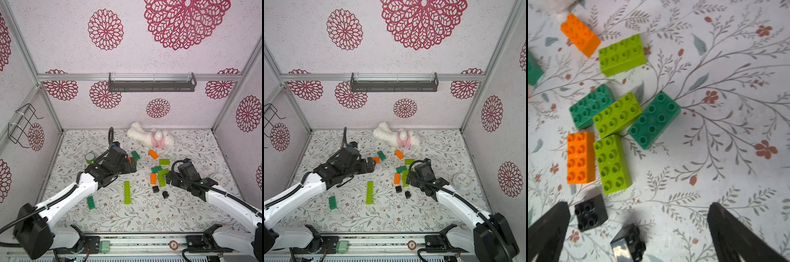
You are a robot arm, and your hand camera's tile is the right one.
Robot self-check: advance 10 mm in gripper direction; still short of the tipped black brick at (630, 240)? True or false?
True
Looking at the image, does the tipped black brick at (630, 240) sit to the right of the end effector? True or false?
False
